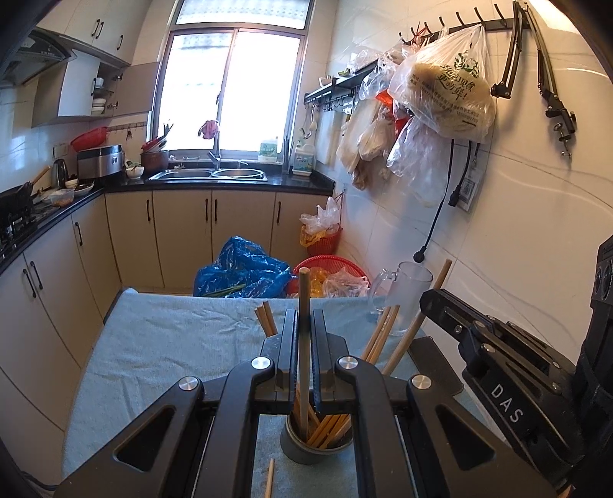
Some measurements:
<question>How far away from the viewer does the cloth-covered table at pixel x=172, y=344 sit?
[1] 357 millimetres
[2] 653 millimetres</question>
<answer>1</answer>
<question>How far do you reckon the blue bag at pixel x=241, y=272 is from the grey metal holder at pixel x=306, y=450?
[1] 699 millimetres
[2] 1169 millimetres</question>
<answer>1</answer>
<question>In this picture, how far from the camera is the blue bag at pixel x=241, y=272?
[1] 827 millimetres
[2] 1305 millimetres
[3] 524 millimetres
[4] 332 millimetres</question>
<answer>1</answer>
